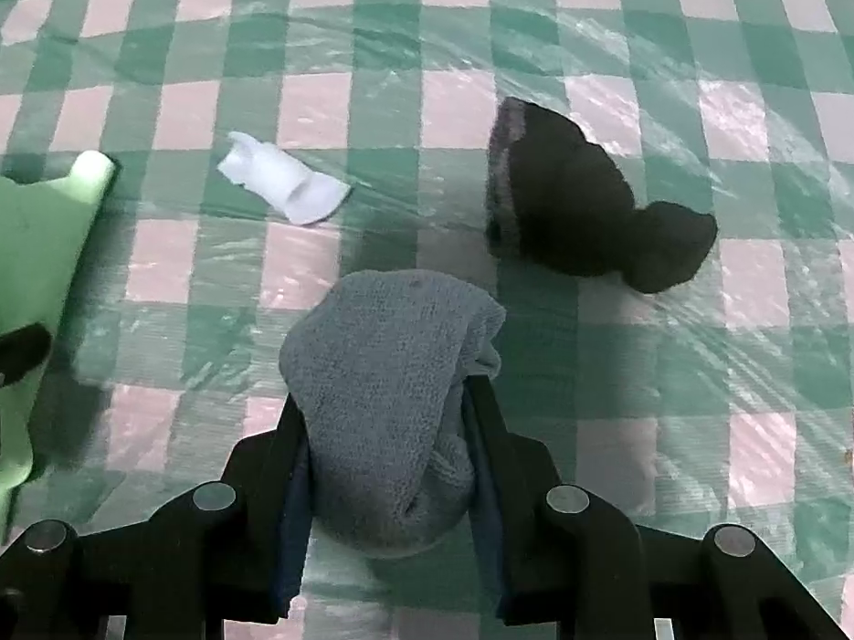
If this photo were converted to a disparity image with closer points shown lighter, which would be darker, the grey sock near (x=376, y=369) or the small white sock near (x=305, y=195)?
The small white sock.
Suppose the small white sock near (x=305, y=195) were placed in the grey sock near (x=376, y=369)'s spot. Would it appear larger in the camera image than it does now?
Yes.
If you read the image row by row starting at the top edge, which of the grey sock near (x=376, y=369) or the small white sock near (x=305, y=195) comes up first?
The small white sock.
